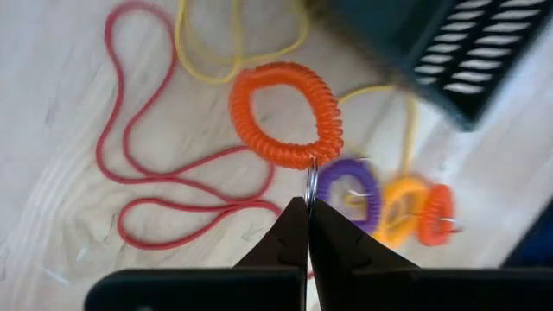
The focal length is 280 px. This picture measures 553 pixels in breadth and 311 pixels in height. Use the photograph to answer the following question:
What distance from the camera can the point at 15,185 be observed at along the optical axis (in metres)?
0.125

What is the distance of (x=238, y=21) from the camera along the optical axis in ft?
0.438

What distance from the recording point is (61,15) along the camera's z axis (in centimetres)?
11.2

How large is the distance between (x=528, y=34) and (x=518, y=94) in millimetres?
110

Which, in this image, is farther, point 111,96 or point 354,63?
point 354,63

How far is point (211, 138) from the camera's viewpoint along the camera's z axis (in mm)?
147

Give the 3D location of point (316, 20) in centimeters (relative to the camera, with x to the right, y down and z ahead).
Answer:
(2.0, -7.2, 14.6)

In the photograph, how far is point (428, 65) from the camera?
0.160 metres

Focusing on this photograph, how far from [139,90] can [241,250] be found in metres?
0.109

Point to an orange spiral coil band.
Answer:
(285, 112)

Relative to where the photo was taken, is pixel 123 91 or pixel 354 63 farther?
pixel 354 63

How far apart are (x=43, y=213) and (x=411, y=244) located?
0.244 m

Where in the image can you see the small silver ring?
[309,183]

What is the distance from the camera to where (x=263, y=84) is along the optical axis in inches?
4.66

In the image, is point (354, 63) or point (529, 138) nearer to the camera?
point (354, 63)

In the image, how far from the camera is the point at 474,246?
0.846 ft

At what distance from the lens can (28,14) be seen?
0.356 ft

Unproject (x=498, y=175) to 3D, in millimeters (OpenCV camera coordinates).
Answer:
(187, 15, 236)

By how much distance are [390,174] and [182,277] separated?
18.5 centimetres

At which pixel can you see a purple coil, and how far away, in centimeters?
(350, 186), 18.4 centimeters
